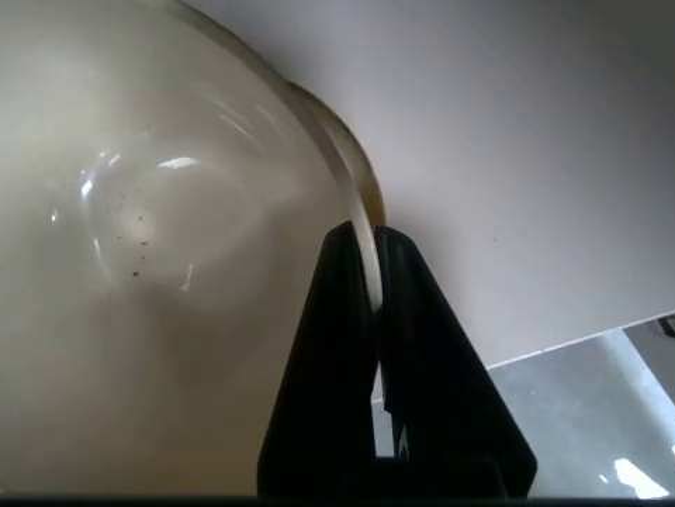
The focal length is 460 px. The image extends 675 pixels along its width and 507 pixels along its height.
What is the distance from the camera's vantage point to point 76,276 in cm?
17.7

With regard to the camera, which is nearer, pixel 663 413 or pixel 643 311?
pixel 643 311

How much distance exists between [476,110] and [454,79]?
0.016 metres

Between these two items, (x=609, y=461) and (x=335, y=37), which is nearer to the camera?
(x=335, y=37)

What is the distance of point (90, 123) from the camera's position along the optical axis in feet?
0.518

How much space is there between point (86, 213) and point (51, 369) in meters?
0.060

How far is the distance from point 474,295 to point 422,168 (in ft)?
0.185

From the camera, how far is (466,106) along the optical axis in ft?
0.619

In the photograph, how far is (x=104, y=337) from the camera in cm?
17.9

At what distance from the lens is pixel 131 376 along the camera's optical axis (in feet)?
0.581

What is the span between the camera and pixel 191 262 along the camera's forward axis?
17.9 centimetres

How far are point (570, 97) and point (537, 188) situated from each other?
3.7 centimetres

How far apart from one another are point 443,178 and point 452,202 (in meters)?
0.011

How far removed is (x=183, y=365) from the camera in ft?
0.584

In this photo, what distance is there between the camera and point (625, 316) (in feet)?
0.541

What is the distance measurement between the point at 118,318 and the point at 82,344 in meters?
0.016

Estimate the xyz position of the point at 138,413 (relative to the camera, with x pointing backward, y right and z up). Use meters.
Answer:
(-0.173, -0.075, -0.061)

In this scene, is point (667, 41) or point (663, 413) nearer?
point (667, 41)

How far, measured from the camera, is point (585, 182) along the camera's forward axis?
173 millimetres

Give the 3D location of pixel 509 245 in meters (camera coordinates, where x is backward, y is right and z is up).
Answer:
(-0.179, 0.068, 0.003)

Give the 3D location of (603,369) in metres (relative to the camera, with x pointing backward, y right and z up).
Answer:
(-0.478, 0.280, -0.122)
